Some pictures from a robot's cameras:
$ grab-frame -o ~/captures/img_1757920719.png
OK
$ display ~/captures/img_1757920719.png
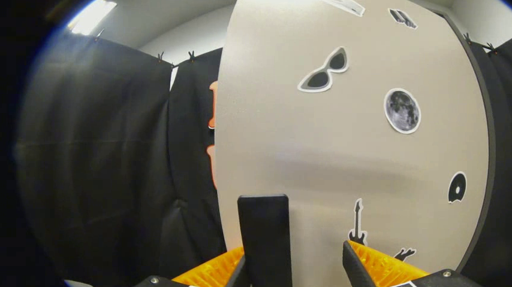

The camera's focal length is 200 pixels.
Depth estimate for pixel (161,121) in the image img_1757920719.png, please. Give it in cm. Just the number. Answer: 113.3
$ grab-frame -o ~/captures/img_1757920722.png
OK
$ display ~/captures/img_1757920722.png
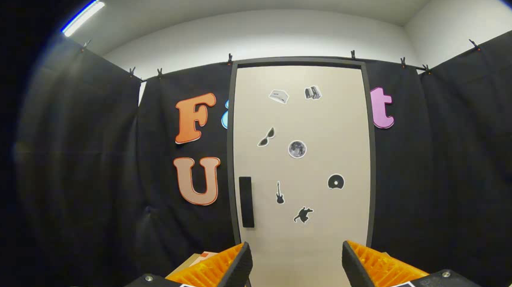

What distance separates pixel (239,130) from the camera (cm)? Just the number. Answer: 50.3
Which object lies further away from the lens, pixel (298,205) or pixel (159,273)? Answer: pixel (159,273)
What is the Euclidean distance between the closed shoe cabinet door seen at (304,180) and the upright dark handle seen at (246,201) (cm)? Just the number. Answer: 15.4
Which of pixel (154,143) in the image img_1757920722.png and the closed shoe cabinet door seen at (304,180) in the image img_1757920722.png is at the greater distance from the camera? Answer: pixel (154,143) in the image img_1757920722.png
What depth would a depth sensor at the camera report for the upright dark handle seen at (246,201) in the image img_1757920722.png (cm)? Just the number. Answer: 46.7
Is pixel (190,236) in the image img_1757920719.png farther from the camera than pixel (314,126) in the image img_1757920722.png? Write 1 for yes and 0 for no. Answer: 1
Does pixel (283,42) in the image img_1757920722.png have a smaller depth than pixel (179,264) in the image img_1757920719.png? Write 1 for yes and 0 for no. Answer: 0
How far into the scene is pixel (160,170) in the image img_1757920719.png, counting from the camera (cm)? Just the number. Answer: 105.2
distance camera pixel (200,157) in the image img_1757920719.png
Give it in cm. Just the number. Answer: 103.5
